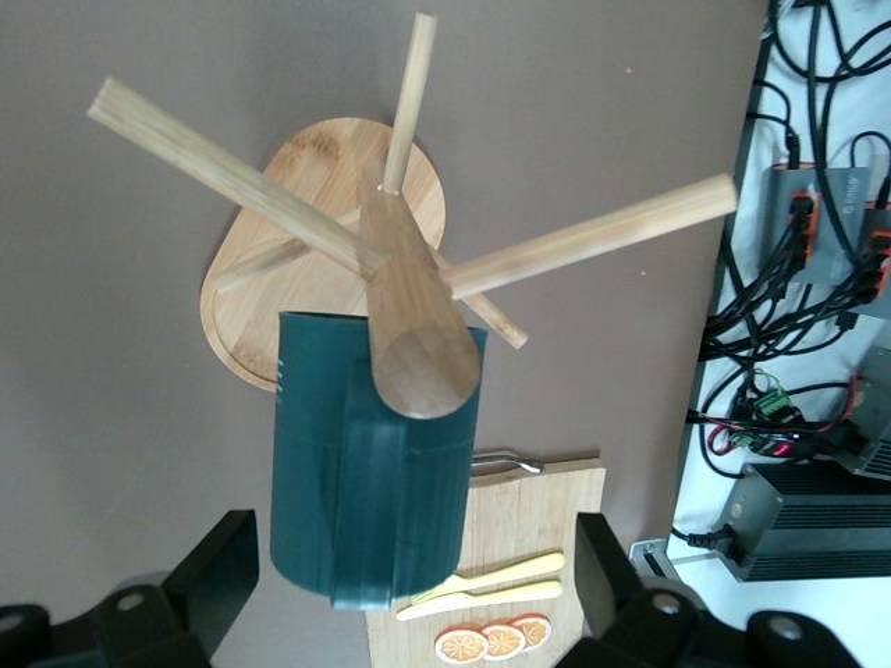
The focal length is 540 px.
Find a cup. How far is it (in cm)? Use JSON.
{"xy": [369, 480], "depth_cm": 15.3}
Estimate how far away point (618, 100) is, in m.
0.387
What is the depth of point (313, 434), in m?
0.174
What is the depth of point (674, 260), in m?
0.450
